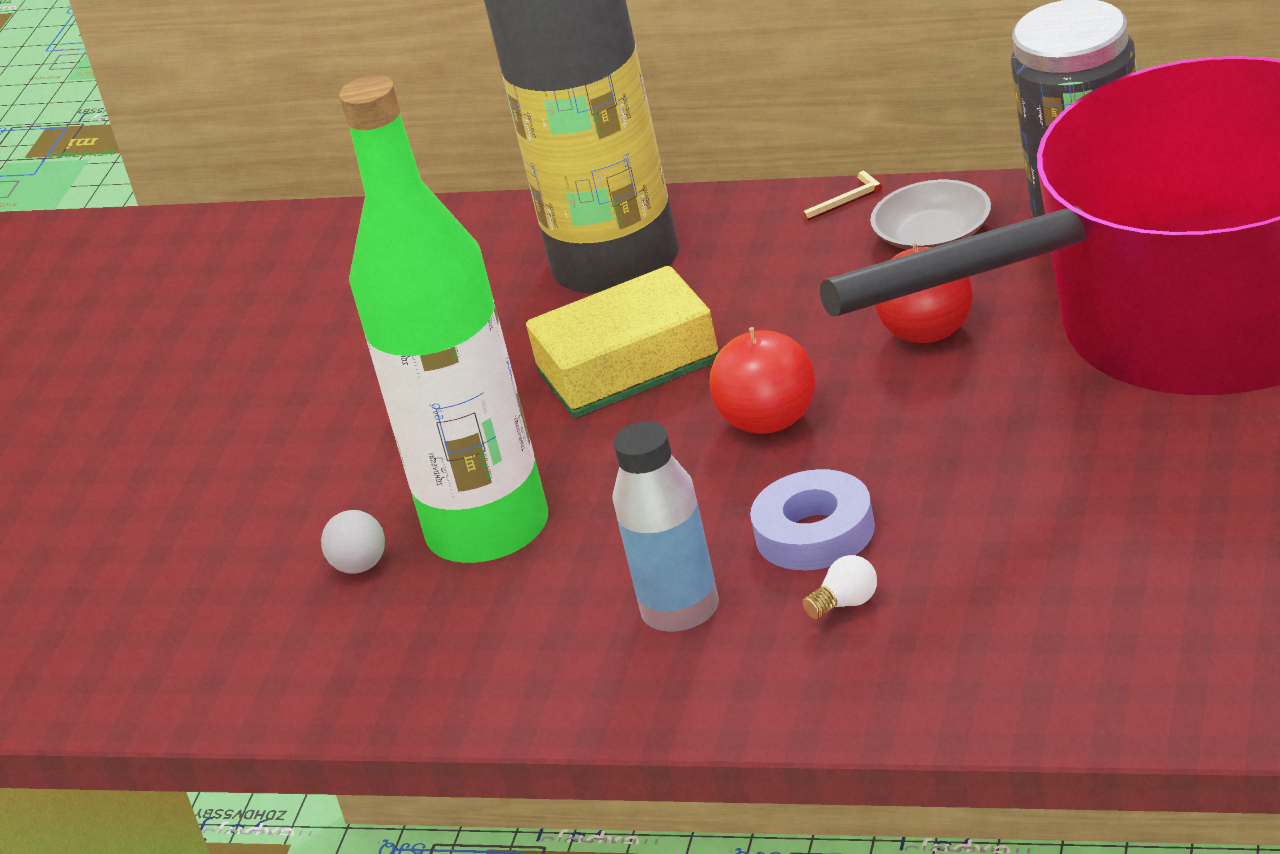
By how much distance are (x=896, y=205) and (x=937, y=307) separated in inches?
6.63

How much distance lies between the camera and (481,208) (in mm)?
2106

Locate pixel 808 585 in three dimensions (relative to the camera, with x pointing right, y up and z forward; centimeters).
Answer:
(9.5, -9.0, 169.7)

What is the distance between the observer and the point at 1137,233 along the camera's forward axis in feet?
5.629

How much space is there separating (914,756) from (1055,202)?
37.5cm

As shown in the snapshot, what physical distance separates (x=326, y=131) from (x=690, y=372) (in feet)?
2.266

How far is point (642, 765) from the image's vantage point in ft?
5.259

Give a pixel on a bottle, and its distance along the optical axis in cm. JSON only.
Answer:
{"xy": [437, 348], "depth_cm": 168.6}

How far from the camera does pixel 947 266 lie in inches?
67.08

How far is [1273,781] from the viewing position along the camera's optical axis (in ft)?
4.950

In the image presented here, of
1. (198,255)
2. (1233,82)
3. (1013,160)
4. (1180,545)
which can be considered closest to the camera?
(1180,545)

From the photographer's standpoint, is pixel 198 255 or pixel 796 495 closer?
pixel 796 495

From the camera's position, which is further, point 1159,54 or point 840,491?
point 1159,54

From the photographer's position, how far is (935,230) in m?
1.964

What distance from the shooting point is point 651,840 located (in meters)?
2.885

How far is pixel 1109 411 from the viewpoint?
5.825 ft

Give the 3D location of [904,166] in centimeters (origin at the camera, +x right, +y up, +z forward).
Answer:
(20.9, 20.6, 237.4)

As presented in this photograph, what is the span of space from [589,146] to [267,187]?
2.201 feet
